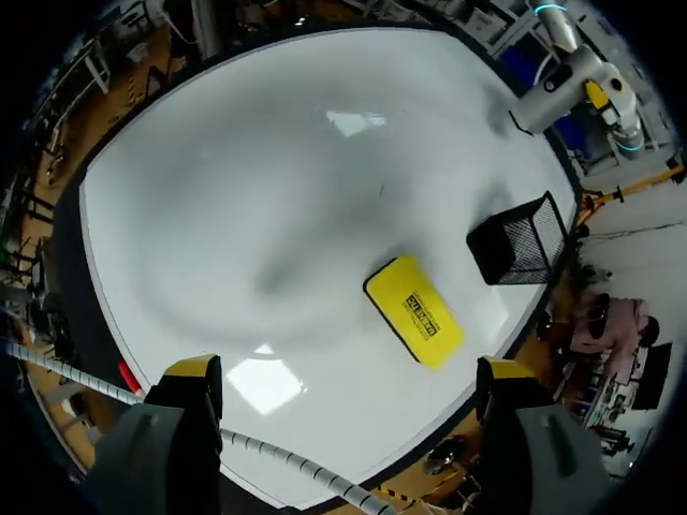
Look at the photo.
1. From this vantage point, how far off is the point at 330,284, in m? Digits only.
0.203
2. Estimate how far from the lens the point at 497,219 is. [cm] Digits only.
24.2
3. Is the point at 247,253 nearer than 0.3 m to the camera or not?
Yes.
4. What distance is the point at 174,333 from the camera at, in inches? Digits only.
6.5
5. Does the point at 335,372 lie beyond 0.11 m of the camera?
Yes.
